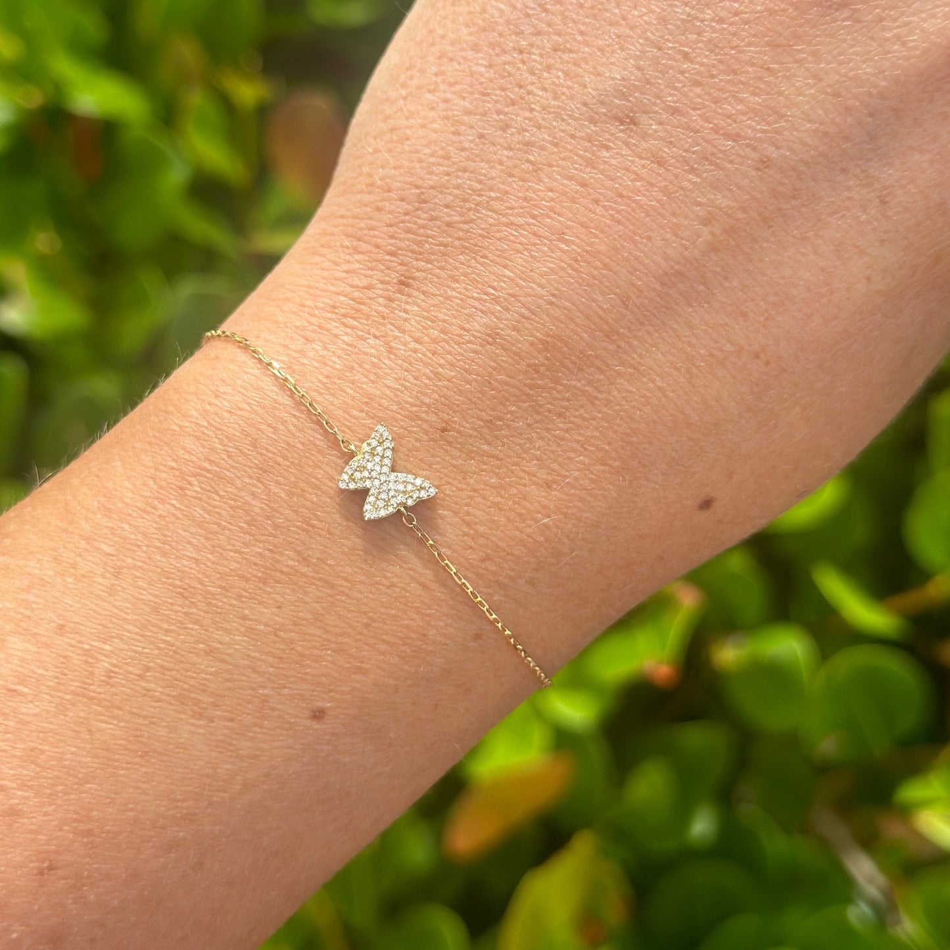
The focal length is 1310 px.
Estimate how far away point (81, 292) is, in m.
0.198
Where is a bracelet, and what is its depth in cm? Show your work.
Position in the image: (381, 484)
Endpoints: (224, 330), (549, 683)
Size in pixels = √((549 − 224)² + (683 − 330)²) = 480 px
Actual size ≈ 5.5 cm
Distance from the camera = focal length × actual size / size in pixels = 1310 × 5.5 / 480 = 15.0 cm
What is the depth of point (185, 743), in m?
0.149
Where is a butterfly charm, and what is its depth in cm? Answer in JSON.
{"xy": [383, 478], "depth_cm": 14.9}
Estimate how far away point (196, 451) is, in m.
0.152
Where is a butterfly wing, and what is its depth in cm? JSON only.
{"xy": [395, 494], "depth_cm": 15.0}
